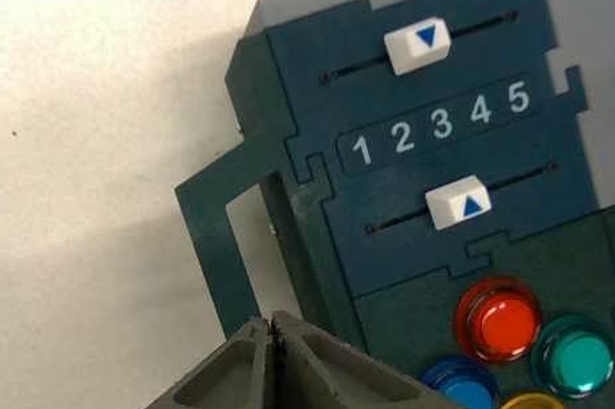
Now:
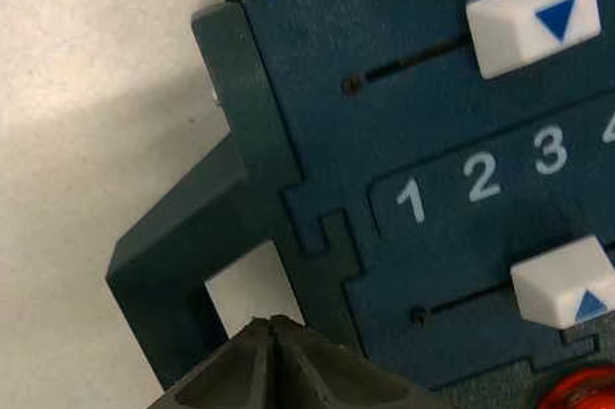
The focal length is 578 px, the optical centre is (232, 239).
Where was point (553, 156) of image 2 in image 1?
[443, 127]
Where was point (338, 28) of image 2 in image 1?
[316, 47]
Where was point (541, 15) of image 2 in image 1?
[419, 33]
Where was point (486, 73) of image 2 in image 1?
[397, 72]
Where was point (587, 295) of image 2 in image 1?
[468, 200]
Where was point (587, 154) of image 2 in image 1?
[463, 127]
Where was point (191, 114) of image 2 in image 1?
[218, 149]
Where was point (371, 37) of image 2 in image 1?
[334, 53]
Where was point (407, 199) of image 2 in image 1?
[359, 148]
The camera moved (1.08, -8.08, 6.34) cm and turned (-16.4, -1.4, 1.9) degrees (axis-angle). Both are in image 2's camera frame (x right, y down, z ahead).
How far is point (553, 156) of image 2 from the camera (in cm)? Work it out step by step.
Same point in image 1: (443, 127)
Lens distortion: small
Corrected for the turn = (443, 127) rotated by (16.4, 1.4, -1.9) degrees = (476, -71)
Parallax in y = -71 − 156 = -227 px
Pixels from centre = -71 − 239 = -310 px
Depth = (focal length × move down − pixels from centre × move ahead) / parallax = (578 × (-8.08) − (-310) × 6.34) / (-227) = (-4670.24 − (-1965.4)) / (-227) = -2704.84 / (-227) = 11.9 cm
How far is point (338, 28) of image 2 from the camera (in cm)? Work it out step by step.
Same point in image 1: (316, 47)
Lens distortion: small
Corrected for the turn = (316, 47) rotated by (16.4, 1.4, -1.9) degrees = (334, -167)
Parallax in y = -167 − 28 = -195 px
Pixels from centre = -167 − 239 = -406 px
Depth = (focal length × move down − pixels from centre × move ahead) / parallax = (578 × (-8.08) − (-406) × 6.34) / (-195) = (-4670.24 − (-2574.04)) / (-195) = -2096.2 / (-195) = 10.7 cm
